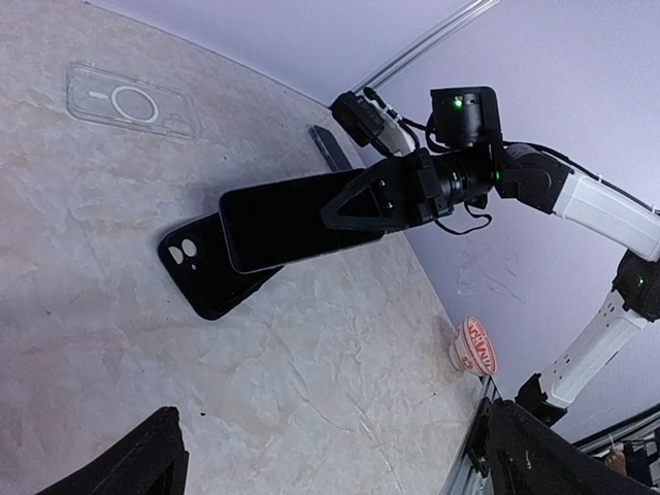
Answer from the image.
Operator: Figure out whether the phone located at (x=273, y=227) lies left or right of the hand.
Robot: left
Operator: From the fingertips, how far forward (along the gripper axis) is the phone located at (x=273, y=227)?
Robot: approximately 21.7 centimeters
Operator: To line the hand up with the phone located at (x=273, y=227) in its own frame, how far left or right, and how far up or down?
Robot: left 4.8 centimeters / down 3.0 centimeters
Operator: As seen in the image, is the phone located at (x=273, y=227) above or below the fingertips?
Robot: above
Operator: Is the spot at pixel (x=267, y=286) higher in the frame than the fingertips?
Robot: yes
